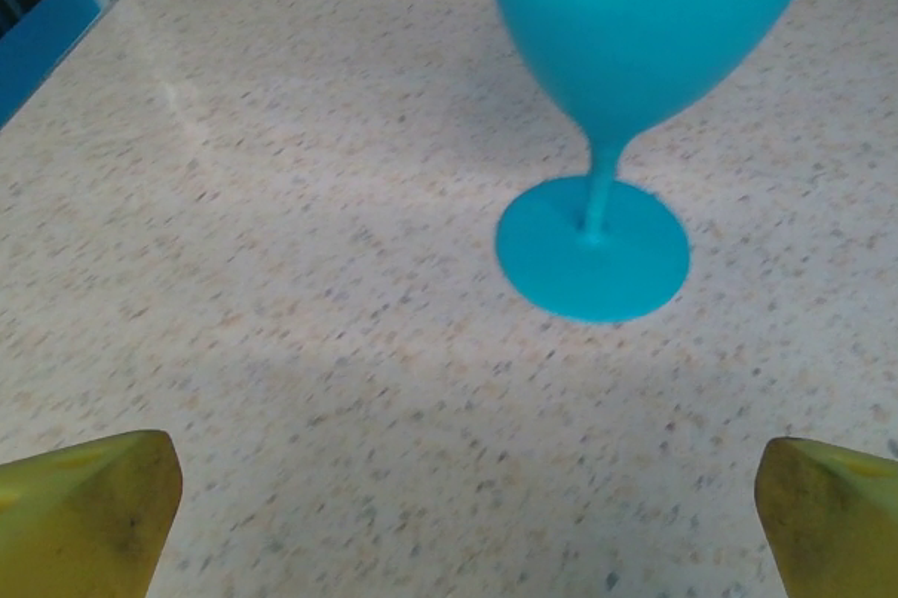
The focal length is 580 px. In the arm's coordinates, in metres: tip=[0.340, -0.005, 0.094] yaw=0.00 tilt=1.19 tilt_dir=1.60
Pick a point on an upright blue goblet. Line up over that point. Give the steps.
Upright blue goblet: pixel (591, 258)
Where the gripper would land: (481, 584)
Gap right in the image ≈ 0.042 m
Gap up in the image ≈ 0.109 m
Image right, in the arm's axes = (cos(yaw), sin(yaw)) = (cos(0.00), sin(0.00)) = (1.000, 0.000)
Image up, in the arm's axes = (-sin(yaw), cos(yaw)) = (0.000, 1.000)
Move = gap right × image right + gap up × image up = 0.042 × (1.000, 0.000) + 0.109 × (0.000, 1.000) = (0.042, 0.109) m
New position = tip + move = (0.340, -0.005) + (0.042, 0.109) = (0.382, 0.104) m
Distance to move = √(0.042² + 0.109²) = 0.117 m
Lined up to begin with (within 0.02 m)? 0.117 ≥ 0.02, so no
